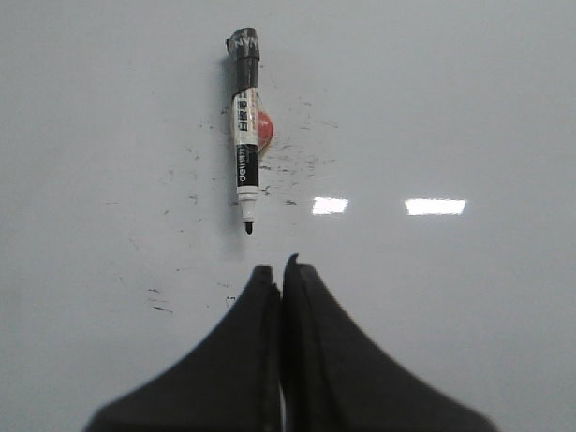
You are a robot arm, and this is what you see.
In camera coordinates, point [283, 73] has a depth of 32.9 cm.
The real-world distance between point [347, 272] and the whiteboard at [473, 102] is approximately 15.3 cm.
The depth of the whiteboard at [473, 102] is 32.9 cm.
